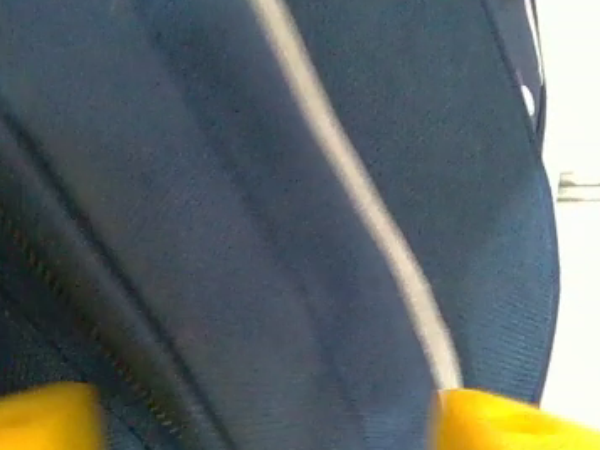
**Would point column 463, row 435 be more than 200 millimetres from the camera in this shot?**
Nope

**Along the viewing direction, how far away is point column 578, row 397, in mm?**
731 millimetres

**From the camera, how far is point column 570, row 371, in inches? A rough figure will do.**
29 inches

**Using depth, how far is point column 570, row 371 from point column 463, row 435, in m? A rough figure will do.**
0.73 metres

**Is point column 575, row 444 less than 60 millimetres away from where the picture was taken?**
Nope

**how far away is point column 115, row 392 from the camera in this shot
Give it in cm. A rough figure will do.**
11 centimetres

